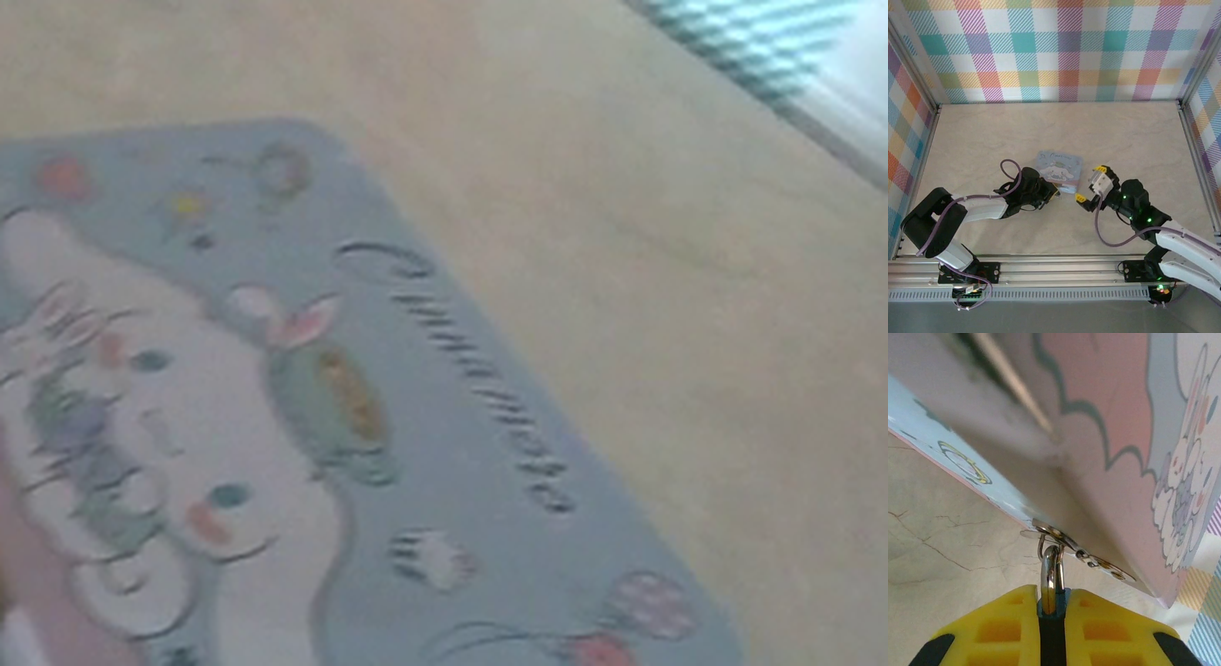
distance camera to the spot at pixel column 812, row 539	41.1cm
the spot at pixel column 741, row 623 camera distance	37.5cm
sensor-to-spot at pixel column 654, row 324 distance	46.3cm
farther from lens, the spot at pixel column 338, row 317 or the spot at pixel column 203, row 492	The spot at pixel column 338, row 317
